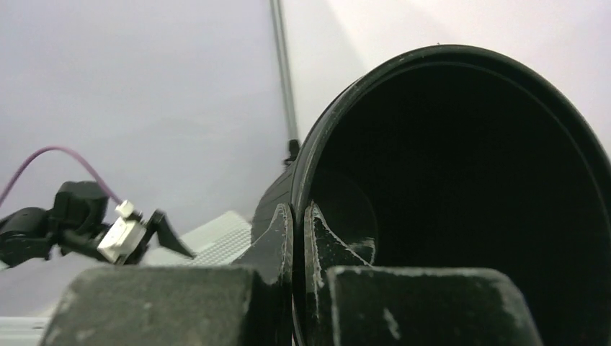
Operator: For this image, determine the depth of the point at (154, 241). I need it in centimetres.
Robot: 57.4 cm
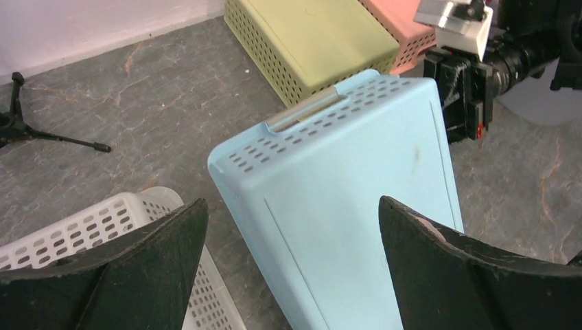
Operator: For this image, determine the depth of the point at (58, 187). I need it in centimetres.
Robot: 41.8 cm
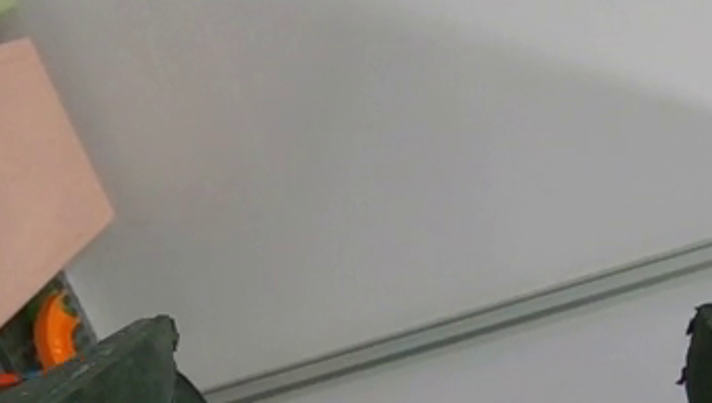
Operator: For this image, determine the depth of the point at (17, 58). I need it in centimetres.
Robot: 83.2 cm
